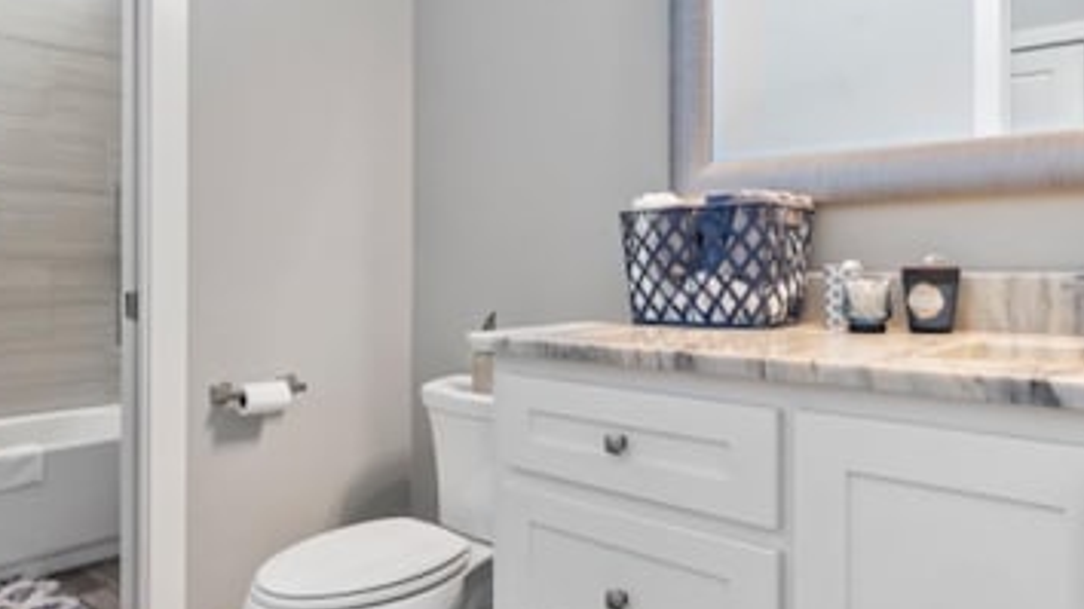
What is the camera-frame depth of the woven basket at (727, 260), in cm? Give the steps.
Edge pixels: (621, 255), (809, 255)
Physical size across the line of sight: about 33.0 cm
Size in the image = 809 - 621 = 188 px
Focal length: about 810 px
Distance = focal length * physical size / size in the image = 810 * 33.0 / 188 = 142.2 cm
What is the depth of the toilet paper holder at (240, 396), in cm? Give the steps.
Edge pixels: (209, 397), (307, 386)
Physical size across the line of sight: about 23.1 cm
Size in the image = sqrt((307 - 209)^2 + (397 - 386)^2) = 99 px
Distance = focal length * physical size / size in the image = 810 * 23.1 / 99 = 189.0 cm
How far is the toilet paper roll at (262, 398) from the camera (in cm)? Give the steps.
Edge pixels: (237, 401), (294, 396)
Physical size across the line of sight: about 13.6 cm
Size in the image = sqrt((294 - 237)^2 + (401 - 396)^2) = 57 px
Distance = focal length * physical size / size in the image = 810 * 13.6 / 57 = 193.3 cm
